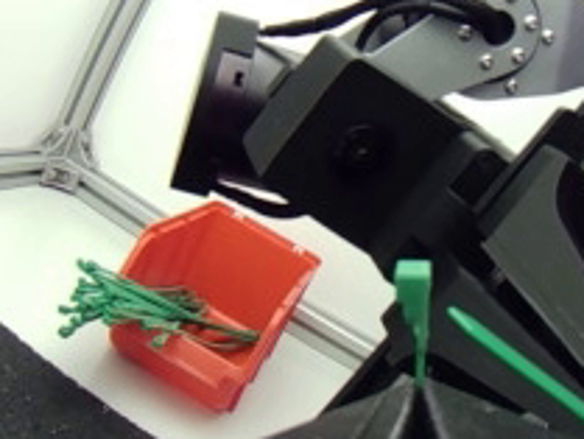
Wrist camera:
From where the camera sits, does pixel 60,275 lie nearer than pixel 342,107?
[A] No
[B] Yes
[A]
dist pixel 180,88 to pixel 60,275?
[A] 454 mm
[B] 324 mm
[B]
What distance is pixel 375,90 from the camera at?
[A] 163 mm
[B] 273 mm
[A]
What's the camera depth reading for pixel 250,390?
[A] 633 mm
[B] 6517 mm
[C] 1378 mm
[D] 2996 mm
[A]
